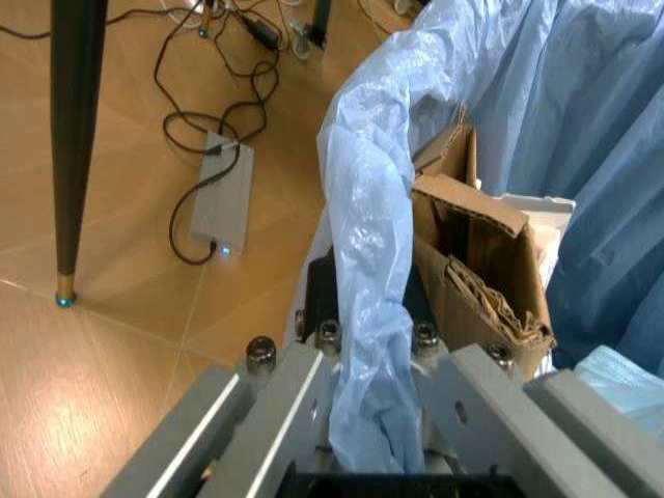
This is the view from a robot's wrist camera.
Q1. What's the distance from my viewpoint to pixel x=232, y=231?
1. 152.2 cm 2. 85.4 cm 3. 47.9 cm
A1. 2. 85.4 cm

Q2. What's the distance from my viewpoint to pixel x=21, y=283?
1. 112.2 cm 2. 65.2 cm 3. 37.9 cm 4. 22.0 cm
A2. 2. 65.2 cm

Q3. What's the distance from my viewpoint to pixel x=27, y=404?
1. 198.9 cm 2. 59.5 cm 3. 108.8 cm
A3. 2. 59.5 cm

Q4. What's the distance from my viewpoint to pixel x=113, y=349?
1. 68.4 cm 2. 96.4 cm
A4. 1. 68.4 cm

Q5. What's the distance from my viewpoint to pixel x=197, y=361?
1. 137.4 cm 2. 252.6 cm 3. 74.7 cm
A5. 3. 74.7 cm

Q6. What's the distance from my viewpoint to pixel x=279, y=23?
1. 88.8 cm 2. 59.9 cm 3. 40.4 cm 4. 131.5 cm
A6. 4. 131.5 cm

